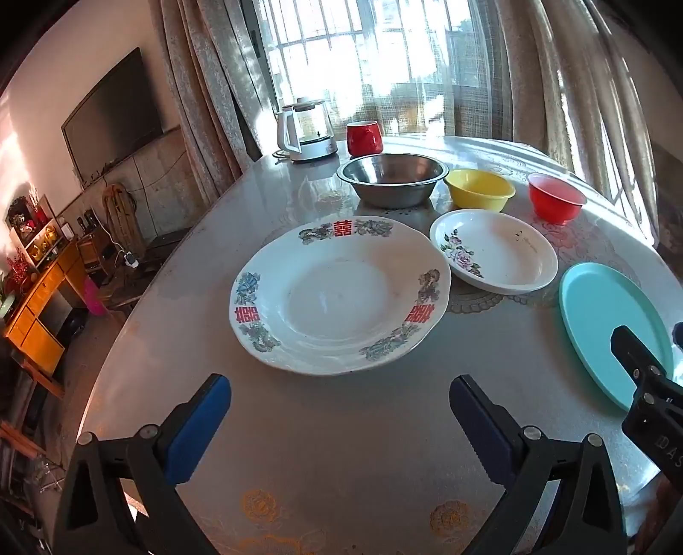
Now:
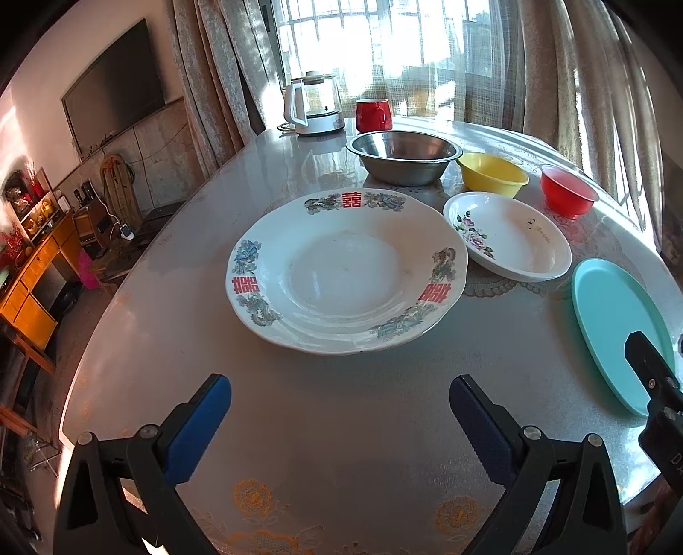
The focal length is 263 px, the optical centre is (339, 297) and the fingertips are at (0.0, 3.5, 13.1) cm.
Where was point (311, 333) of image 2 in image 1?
[307, 356]
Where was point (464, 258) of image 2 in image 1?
[447, 278]
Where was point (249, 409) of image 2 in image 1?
[254, 425]
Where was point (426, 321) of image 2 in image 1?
[410, 341]
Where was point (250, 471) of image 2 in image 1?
[256, 481]
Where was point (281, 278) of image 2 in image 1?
[280, 307]
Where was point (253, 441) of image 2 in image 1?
[258, 454]
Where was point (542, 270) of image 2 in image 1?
[529, 281]
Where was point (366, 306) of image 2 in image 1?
[357, 329]
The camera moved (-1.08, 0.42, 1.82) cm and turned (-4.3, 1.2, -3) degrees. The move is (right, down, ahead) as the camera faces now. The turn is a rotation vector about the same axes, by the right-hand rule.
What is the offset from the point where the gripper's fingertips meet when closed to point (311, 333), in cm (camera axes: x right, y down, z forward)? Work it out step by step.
Match in image 1: (307, 356)
Lens distortion: small
Without the rotation = (307, 356) rotated by (4.3, -1.2, 3) degrees = (299, 334)
Disparity in x = 299 - 311 = -12 px
Pixels from centre = 299 - 339 = -40 px
Depth = (focal length · move right - pixels from centre · move ahead) / disparity = (263 · (-1.08) - (-40) · 1.82) / (-12) = (-284.04 - (-72.8)) / (-12) = -211.24 / (-12) = 17.6 cm
Right of the camera = (x - centre x) · depth / focal length = (311 - 339) · 17.6 / 263 = -1.9 cm
Down from the camera = (y - centre y) · depth / focal length = (333 - 297) · 17.6 / 263 = 2.4 cm
From the fingertips = (right, down, depth) - fingertips = (-1.9, 2.4, 17.6) - (0.0, 3.5, 13.1) = (-1.9, -1.1, 4.5) cm
Between the fingers? no
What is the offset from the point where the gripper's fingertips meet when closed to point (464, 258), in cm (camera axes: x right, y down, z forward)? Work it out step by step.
Match in image 1: (447, 278)
Lens distortion: too large to triangulate
Depth ≈ 18.5 cm
Right of the camera ≈ 9.7 cm
Down from the camera ≈ -3.1 cm
From the fingertips = (right, down, depth) - fingertips = (9.7, -3.1, 18.5) - (0.0, 3.5, 13.1) = (9.7, -6.6, 5.4) cm
Between the fingers? no
